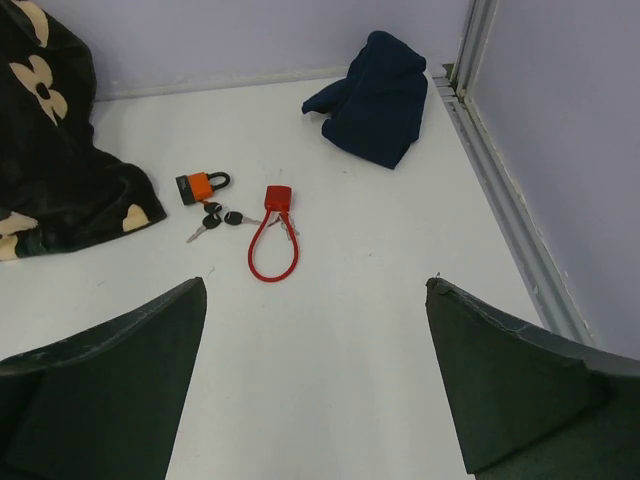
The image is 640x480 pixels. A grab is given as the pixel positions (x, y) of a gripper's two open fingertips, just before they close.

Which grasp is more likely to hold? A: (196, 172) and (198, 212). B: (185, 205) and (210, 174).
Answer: A

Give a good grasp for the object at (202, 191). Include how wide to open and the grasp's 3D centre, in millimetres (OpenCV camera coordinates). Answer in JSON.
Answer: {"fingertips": [[172, 186], [229, 191]], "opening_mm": 86, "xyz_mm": [-168, -74, 549]}

